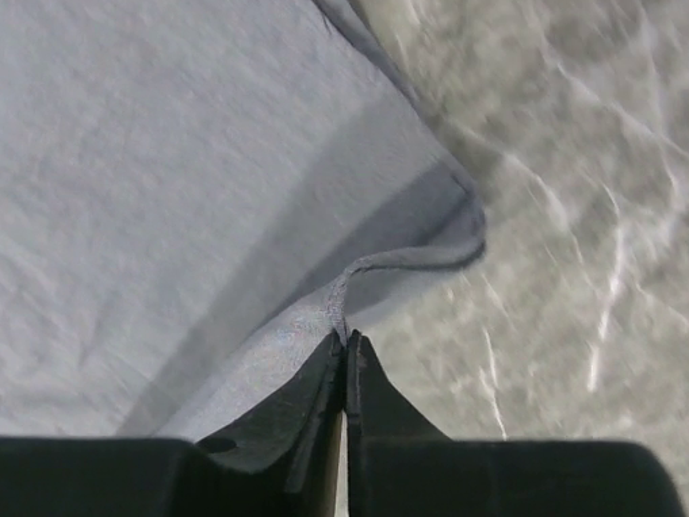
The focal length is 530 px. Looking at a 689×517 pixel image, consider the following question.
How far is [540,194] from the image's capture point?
0.195 meters

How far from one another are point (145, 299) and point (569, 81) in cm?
20.0

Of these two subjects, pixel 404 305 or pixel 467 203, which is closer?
pixel 467 203

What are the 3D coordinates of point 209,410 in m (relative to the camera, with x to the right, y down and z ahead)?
(-0.070, 0.079, 0.274)

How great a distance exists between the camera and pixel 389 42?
0.180 m

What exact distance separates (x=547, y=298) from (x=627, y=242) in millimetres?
37

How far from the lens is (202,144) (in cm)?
20.7

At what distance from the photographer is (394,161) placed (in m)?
0.192

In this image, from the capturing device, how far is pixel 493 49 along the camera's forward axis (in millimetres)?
175

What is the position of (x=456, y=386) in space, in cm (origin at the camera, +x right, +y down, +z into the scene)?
(5.3, 6.0, 24.7)

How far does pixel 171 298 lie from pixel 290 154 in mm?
95

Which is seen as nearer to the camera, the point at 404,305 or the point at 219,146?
the point at 219,146

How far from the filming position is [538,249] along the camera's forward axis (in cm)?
20.6

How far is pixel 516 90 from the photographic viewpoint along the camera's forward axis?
0.179 m

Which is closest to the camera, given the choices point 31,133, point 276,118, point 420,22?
point 420,22

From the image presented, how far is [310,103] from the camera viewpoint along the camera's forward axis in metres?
0.191

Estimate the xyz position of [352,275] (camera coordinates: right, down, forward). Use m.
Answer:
(0.003, 0.007, 0.222)

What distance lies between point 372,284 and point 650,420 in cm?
14.4

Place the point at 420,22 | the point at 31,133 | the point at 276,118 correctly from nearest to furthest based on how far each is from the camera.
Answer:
1. the point at 420,22
2. the point at 276,118
3. the point at 31,133

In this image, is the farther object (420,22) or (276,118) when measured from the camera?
(276,118)

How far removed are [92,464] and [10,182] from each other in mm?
244

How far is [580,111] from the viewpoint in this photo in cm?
17.9

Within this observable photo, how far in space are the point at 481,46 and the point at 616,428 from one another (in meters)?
0.183
